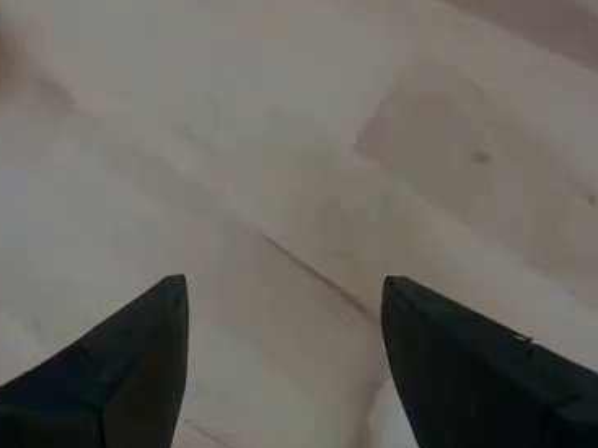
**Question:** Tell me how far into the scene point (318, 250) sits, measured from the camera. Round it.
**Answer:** approx. 21 centimetres

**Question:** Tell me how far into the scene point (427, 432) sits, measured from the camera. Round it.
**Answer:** approx. 9 centimetres

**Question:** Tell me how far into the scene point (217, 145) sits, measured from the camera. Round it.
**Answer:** approx. 21 centimetres

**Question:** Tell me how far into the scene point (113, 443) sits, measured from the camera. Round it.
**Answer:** approx. 6 centimetres

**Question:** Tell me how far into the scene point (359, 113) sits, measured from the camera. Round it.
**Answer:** approx. 21 centimetres

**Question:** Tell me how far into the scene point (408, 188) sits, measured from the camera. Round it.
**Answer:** approx. 21 centimetres

